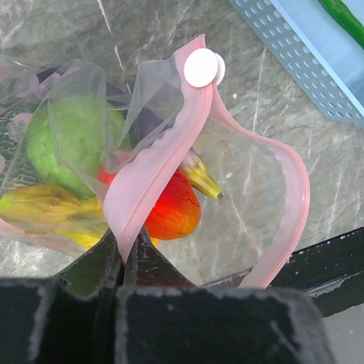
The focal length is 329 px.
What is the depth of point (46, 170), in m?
0.214
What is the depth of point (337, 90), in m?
0.318
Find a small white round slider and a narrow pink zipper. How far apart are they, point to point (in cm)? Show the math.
Small white round slider: at (200, 68), depth ≈ 13.6 cm
Narrow pink zipper: at (158, 167), depth ≈ 12.2 cm
Gap across the image ≈ 4.6 cm
Depth gap = 13.6 − 12.2 = 1.4 cm
Straight-line distance = √(gap across the image² + depth gap²) = √(4.6² + 1.4²) = 4.8 cm
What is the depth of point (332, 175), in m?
0.422
